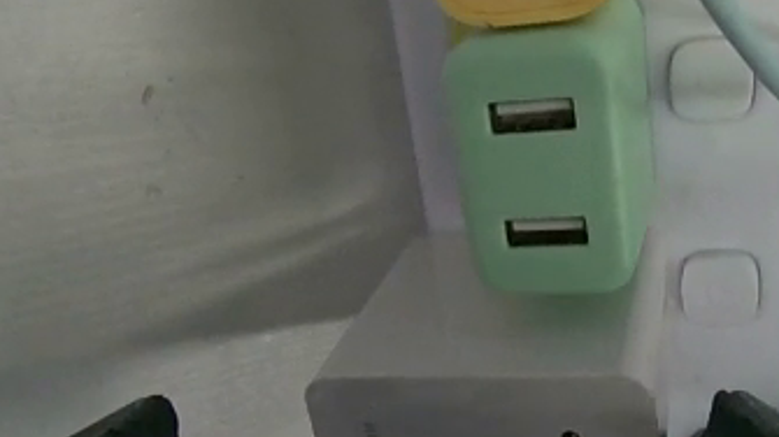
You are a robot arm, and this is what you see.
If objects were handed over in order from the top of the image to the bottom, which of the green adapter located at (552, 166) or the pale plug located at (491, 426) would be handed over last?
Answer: the pale plug
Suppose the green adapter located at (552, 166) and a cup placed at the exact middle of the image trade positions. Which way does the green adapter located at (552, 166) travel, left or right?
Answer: left
